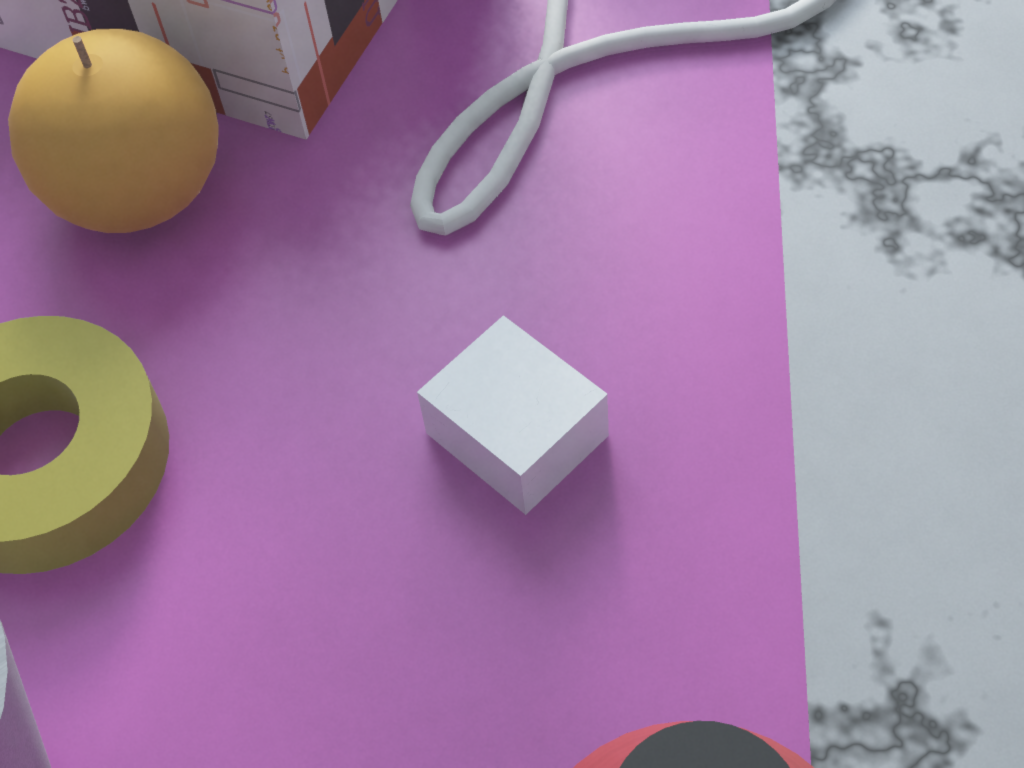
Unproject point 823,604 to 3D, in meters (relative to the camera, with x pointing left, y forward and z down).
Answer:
(-0.079, 0.405, 0.056)

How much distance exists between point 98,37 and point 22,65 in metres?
0.09

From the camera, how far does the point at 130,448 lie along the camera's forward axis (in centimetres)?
42.2

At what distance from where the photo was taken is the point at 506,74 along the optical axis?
512 millimetres

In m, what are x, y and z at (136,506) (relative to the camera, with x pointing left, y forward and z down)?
(0.102, 0.429, 0.033)

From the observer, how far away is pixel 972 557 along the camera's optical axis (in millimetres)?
409

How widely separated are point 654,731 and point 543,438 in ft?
0.45

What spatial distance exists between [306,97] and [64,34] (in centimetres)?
8.6

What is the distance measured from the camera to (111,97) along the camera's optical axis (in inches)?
17.49

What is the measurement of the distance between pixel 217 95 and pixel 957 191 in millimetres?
231

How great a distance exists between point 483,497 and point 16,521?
12.2 centimetres

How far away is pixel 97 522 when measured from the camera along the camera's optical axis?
0.42 meters

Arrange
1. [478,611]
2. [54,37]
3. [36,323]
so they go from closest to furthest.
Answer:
[478,611] < [36,323] < [54,37]

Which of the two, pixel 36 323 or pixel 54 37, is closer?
pixel 36 323

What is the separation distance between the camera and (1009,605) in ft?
1.31

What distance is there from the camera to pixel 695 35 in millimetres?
508

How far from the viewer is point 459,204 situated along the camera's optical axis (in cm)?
47.6

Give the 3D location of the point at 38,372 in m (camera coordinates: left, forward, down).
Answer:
(0.131, 0.438, -0.003)

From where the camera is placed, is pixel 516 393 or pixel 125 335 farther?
pixel 125 335

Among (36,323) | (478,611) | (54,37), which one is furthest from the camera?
(54,37)

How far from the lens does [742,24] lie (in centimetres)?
50.7

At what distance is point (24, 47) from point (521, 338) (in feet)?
0.71
